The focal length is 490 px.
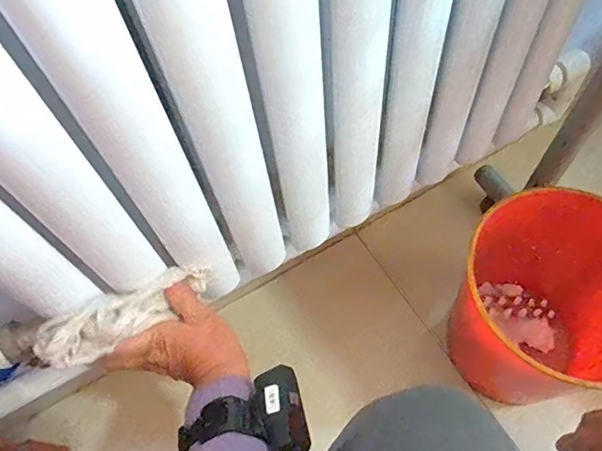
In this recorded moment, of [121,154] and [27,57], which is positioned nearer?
[27,57]

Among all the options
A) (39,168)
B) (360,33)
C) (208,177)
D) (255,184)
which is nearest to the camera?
(39,168)

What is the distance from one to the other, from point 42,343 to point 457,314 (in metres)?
0.577

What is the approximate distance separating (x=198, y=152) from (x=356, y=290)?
1.622 feet

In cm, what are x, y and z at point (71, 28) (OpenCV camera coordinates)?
(-11.9, -10.2, 25.8)

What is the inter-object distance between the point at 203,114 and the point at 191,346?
0.224 metres

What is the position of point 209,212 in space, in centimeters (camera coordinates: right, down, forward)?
(-8.2, -1.1, 44.2)

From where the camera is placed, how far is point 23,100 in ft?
0.909

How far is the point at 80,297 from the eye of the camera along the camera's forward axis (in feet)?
1.428

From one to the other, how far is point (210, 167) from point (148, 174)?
0.164ft

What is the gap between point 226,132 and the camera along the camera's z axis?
0.376 meters

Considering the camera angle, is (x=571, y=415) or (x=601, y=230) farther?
(x=571, y=415)

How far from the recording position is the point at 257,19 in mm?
312

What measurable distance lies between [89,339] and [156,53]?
0.859ft

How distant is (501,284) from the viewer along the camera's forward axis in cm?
75.9

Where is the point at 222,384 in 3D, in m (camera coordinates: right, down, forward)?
(-0.070, 0.143, 0.444)

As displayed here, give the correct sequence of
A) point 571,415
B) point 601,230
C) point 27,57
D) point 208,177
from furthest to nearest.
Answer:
1. point 571,415
2. point 601,230
3. point 208,177
4. point 27,57

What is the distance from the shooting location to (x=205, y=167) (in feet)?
1.285

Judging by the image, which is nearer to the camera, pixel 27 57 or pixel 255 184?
pixel 27 57

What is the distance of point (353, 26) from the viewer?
0.351 meters

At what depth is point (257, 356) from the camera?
29.95 inches

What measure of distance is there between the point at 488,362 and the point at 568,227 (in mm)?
235

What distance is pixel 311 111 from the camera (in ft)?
1.314
